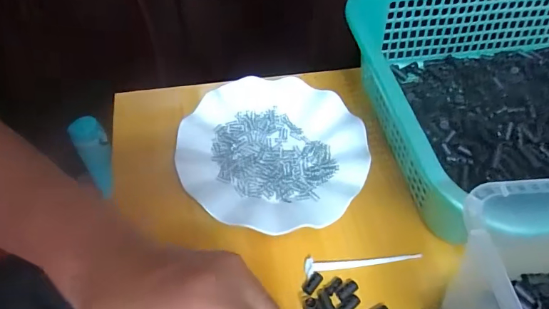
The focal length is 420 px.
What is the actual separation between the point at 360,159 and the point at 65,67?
77.9 centimetres

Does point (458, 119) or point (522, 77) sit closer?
point (458, 119)

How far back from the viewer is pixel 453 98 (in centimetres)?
45.7

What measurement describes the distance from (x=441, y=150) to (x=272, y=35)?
55.9 centimetres

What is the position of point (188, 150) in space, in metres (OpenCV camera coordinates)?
(-0.083, -0.004, 0.407)

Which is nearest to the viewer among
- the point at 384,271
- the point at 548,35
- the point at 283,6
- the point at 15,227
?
the point at 15,227

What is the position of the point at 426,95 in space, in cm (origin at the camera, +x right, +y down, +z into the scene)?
(16.9, -6.6, 46.5)

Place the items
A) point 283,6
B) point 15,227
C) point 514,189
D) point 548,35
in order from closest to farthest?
point 514,189 < point 15,227 < point 548,35 < point 283,6

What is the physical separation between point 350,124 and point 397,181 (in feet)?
0.243

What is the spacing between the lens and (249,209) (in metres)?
0.383

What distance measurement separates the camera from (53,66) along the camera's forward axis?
0.919 m

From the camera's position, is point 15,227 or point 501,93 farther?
point 501,93

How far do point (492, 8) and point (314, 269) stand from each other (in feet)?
1.214

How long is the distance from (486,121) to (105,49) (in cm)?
77.8

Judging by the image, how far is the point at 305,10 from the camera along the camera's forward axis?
820 millimetres

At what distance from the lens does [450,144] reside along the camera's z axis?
16.15 inches

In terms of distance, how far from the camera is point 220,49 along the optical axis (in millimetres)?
917

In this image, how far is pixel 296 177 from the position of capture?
0.405 m

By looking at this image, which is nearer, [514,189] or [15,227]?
[514,189]

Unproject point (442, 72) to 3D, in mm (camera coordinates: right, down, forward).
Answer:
(199, -97, 497)

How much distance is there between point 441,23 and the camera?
488 mm

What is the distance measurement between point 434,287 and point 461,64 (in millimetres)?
292

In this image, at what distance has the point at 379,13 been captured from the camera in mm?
458
